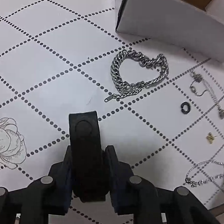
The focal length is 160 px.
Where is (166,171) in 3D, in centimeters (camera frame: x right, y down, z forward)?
(6.3, 6.6, 16.1)

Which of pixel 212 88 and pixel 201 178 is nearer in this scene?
pixel 201 178

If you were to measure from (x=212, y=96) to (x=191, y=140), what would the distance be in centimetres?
7.5

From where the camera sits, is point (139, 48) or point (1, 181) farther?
point (139, 48)

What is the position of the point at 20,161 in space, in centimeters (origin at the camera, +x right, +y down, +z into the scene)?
(-8.8, 4.9, 12.9)

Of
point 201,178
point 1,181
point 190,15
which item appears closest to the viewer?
point 1,181

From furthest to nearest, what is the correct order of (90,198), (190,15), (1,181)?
1. (190,15)
2. (1,181)
3. (90,198)

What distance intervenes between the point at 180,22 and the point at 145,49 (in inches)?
2.41

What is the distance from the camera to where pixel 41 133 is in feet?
0.45

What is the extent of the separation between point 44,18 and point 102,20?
0.07 metres

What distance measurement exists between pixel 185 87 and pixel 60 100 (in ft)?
0.48

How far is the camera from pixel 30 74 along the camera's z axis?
5.63 inches

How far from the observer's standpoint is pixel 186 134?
0.17 metres

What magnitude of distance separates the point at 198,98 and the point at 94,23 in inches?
6.33

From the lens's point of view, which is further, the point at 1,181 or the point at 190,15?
the point at 190,15

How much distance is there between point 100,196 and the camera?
0.305ft

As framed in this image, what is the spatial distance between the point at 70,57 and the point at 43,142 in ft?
0.30

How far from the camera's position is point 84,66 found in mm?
157

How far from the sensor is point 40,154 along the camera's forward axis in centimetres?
13.5

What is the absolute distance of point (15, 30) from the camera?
5.70 inches

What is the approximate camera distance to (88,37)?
162mm

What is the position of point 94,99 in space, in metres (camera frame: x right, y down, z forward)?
(-0.017, -0.012, 0.154)

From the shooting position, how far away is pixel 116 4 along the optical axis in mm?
172
